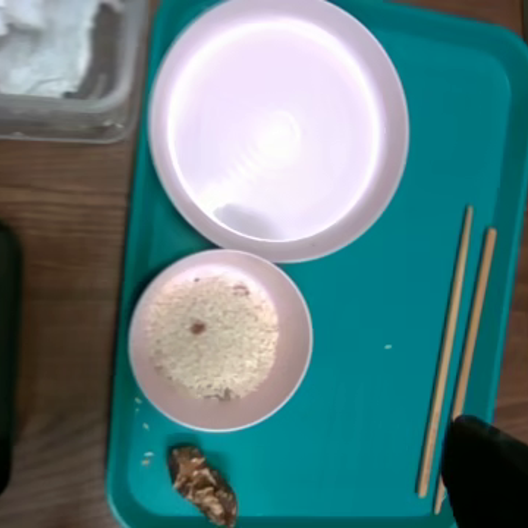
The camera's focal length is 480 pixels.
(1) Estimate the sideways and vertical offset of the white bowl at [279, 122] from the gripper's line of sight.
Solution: 4.3 centimeters right, 1.3 centimeters up
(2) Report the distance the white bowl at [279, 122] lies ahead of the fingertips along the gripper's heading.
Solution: About 28.6 centimeters
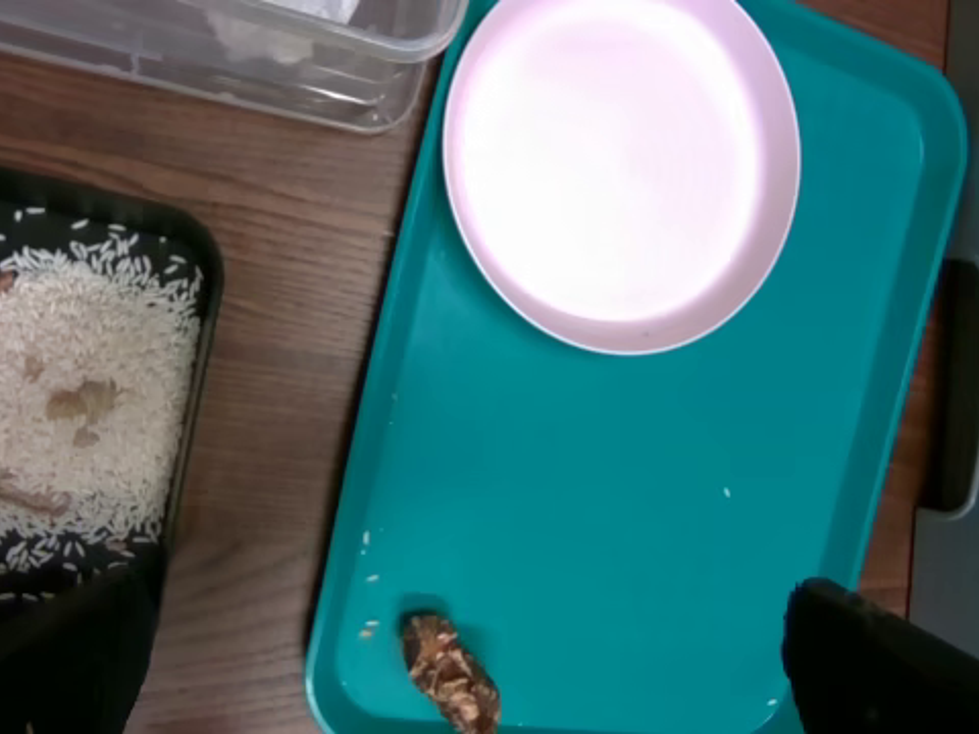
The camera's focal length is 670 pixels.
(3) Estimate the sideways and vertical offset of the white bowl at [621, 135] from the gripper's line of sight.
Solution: 7.4 centimeters right, 3.2 centimeters up
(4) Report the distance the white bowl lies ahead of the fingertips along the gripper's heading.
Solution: About 27.3 centimeters
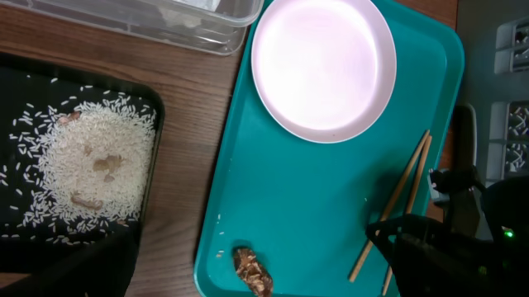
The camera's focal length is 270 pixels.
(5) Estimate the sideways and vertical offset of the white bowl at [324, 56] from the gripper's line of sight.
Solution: 7.2 centimeters right, 3.0 centimeters up
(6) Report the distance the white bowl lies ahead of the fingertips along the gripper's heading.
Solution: About 27.3 centimeters
